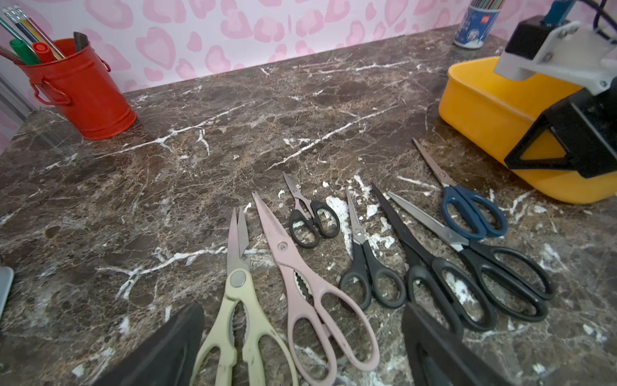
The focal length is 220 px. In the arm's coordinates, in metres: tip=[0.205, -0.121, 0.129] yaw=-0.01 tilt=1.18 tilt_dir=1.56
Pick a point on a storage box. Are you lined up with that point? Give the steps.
Storage box: pixel (484, 100)
Going straight down, the gripper lands at: (300, 351)
Error right in the picture ≈ 0.240 m
Error up in the picture ≈ 0.244 m
Picture right, in the arm's axes = (cos(yaw), sin(yaw)) = (cos(-0.01), sin(-0.01)) = (1.000, -0.010)
Picture up, in the arm's axes = (-sin(yaw), cos(yaw)) = (0.010, 1.000)
Move = error right × picture right + error up × picture up = 0.240 × (1.000, -0.010) + 0.244 × (0.010, 1.000) = (0.242, 0.242) m
New position = tip + move = (0.205, -0.121) + (0.242, 0.242) = (0.447, 0.121) m
Length of the move = √(0.242² + 0.242²) = 0.342 m
Lined up (within 0.02 m)? 0.342 ≥ 0.02, so no
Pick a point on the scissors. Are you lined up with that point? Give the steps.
Scissors: pixel (362, 254)
Going straight down, the gripper lands at: (300, 351)
Error right in the picture ≈ 0.065 m
Error up in the picture ≈ 0.079 m
Picture right, in the arm's axes = (cos(yaw), sin(yaw)) = (cos(-0.01), sin(-0.01)) = (1.000, -0.010)
Picture up, in the arm's axes = (-sin(yaw), cos(yaw)) = (0.010, 1.000)
Move = error right × picture right + error up × picture up = 0.065 × (1.000, -0.010) + 0.079 × (0.010, 1.000) = (0.066, 0.078) m
New position = tip + move = (0.205, -0.121) + (0.066, 0.078) = (0.271, -0.043) m
Length of the move = √(0.066² + 0.078²) = 0.102 m
Lined up (within 0.02 m)? 0.102 ≥ 0.02, so no
